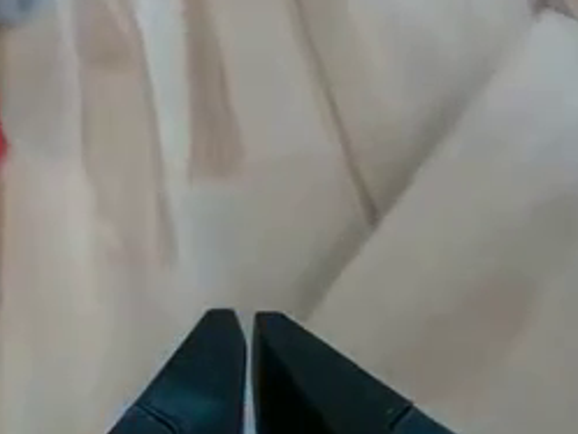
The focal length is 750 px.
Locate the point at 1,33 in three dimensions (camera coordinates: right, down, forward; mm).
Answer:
(-181, -115, 455)

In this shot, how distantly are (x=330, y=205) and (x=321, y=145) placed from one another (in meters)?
0.04

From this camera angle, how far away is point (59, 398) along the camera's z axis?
1.070 feet

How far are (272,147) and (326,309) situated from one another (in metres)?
0.13

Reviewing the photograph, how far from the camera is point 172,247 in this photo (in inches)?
14.80

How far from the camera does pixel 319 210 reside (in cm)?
39.5

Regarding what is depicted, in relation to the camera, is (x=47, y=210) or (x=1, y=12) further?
(x=1, y=12)

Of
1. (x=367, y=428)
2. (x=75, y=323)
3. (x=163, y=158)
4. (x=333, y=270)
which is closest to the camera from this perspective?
(x=367, y=428)

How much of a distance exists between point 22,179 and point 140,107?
8.0 centimetres

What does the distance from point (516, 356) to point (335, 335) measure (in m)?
0.07

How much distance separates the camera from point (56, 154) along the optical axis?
404 millimetres

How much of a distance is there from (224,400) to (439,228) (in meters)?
0.27

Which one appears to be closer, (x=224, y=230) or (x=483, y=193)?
(x=483, y=193)

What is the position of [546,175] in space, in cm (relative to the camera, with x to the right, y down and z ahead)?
(11.4, -1.9, 35.9)

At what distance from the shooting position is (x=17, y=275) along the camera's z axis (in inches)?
14.13

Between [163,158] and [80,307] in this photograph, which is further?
[163,158]

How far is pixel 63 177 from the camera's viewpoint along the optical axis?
395mm

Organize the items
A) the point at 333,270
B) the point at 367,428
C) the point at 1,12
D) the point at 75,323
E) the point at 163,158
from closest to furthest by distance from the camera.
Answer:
1. the point at 367,428
2. the point at 75,323
3. the point at 333,270
4. the point at 163,158
5. the point at 1,12

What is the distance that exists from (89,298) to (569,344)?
0.21m

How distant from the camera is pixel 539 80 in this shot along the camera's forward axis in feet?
1.29

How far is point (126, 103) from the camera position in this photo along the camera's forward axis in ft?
1.41

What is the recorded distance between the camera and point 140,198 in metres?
0.39

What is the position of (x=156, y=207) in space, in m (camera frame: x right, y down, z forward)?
(-0.070, -0.005, 0.388)
